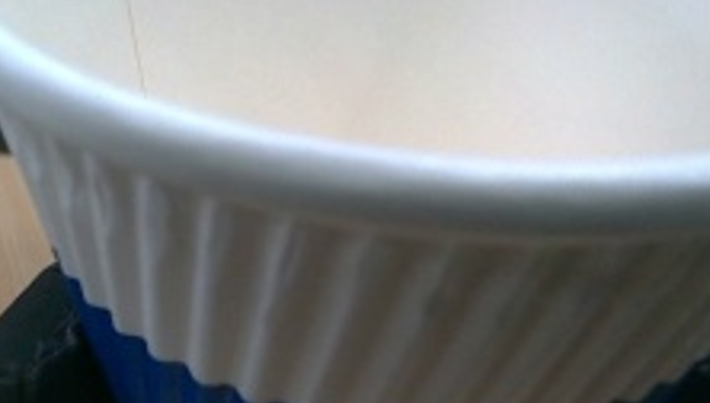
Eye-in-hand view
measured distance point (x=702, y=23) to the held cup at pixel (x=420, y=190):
52 mm
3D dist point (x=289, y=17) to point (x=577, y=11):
33 mm
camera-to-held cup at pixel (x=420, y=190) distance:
34 mm
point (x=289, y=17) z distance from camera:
86 mm
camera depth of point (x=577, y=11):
82 mm
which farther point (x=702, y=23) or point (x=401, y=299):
Point (x=702, y=23)
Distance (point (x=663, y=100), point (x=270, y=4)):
45 mm
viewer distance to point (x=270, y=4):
84 mm
